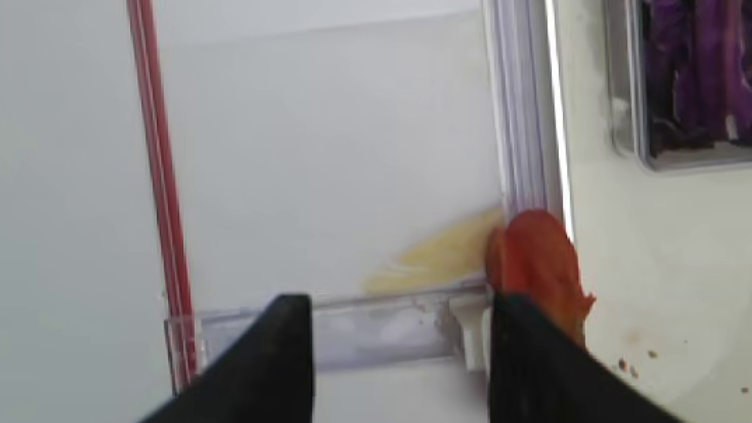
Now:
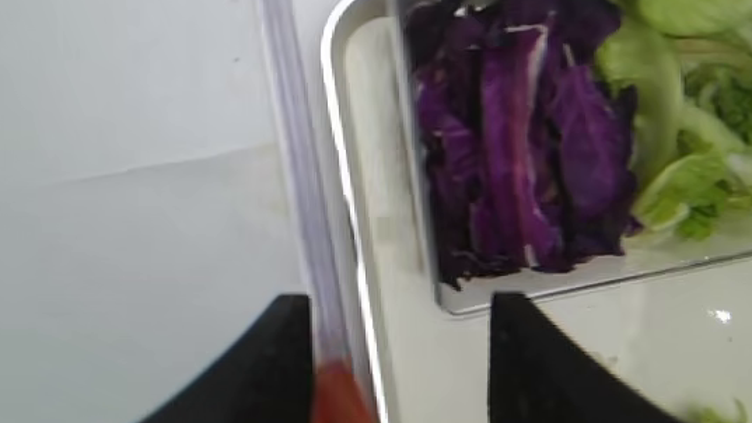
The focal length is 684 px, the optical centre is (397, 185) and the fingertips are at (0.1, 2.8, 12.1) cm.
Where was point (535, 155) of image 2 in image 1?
[746, 26]
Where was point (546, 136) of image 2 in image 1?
out of view
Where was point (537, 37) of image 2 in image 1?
out of view
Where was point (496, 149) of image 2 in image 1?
[707, 17]
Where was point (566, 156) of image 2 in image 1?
out of view
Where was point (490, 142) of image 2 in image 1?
[702, 10]
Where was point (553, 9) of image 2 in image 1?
out of view
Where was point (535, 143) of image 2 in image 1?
[747, 14]
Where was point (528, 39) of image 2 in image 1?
out of view
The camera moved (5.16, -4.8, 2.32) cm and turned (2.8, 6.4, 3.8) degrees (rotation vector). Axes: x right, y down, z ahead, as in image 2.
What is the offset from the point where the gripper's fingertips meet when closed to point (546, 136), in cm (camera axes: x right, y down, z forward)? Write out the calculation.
Match in image 1: out of view, so can't triangulate
Depth ≈ 29.3 cm
Right of the camera = (x - centre x) × depth / focal length = (546 - 397) × 29.3 / 684 = 6.4 cm
Down from the camera = (y - centre y) × depth / focal length = (136 - 185) × 29.3 / 684 = -2.1 cm
From the fingertips = (right, down, depth) - fingertips = (6.4, -2.1, 29.3) - (0.1, 2.8, 12.1) = (6.3, -4.9, 17.2) cm
Would the fingertips close on that exact spot? no
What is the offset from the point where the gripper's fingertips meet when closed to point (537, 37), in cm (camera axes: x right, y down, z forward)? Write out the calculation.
Match in image 1: out of view, so can't triangulate
Depth ≈ 27.9 cm
Right of the camera = (x - centre x) × depth / focal length = (537 - 397) × 27.9 / 684 = 5.7 cm
Down from the camera = (y - centre y) × depth / focal length = (37 - 185) × 27.9 / 684 = -6.0 cm
From the fingertips = (right, down, depth) - fingertips = (5.7, -6.0, 27.9) - (0.1, 2.8, 12.1) = (5.6, -8.8, 15.8) cm
Would the fingertips close on that exact spot? no
